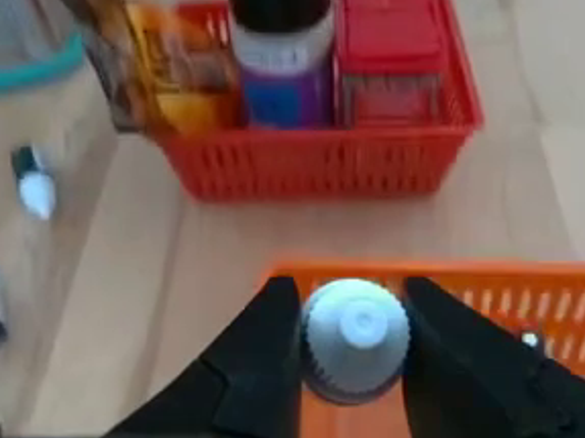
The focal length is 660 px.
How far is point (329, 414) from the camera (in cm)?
26.2
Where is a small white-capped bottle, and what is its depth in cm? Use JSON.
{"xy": [353, 329], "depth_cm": 9.1}
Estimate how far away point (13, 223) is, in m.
0.343
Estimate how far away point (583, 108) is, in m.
0.374
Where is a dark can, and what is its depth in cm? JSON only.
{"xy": [278, 31], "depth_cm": 28.2}
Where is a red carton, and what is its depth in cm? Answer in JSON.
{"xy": [394, 53], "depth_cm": 28.2}
